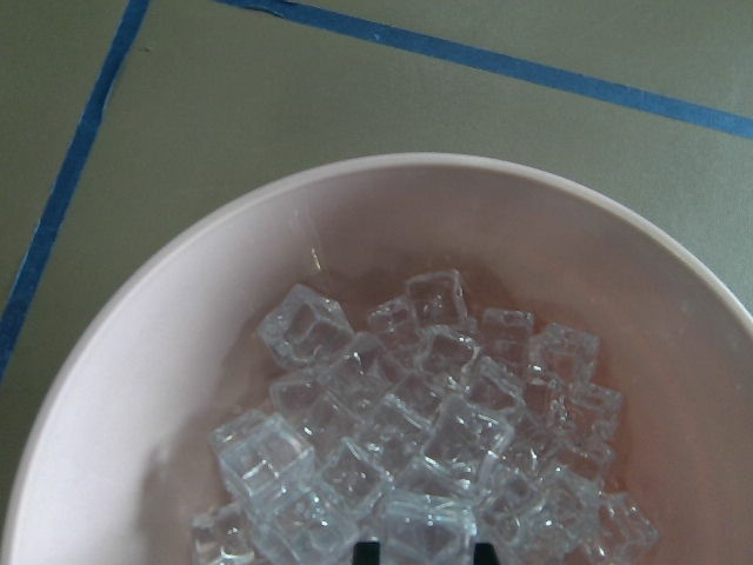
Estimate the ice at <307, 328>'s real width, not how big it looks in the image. I'd put it at 2.9 cm.
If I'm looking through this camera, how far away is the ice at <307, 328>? Roughly 19.5 cm from the viewpoint.
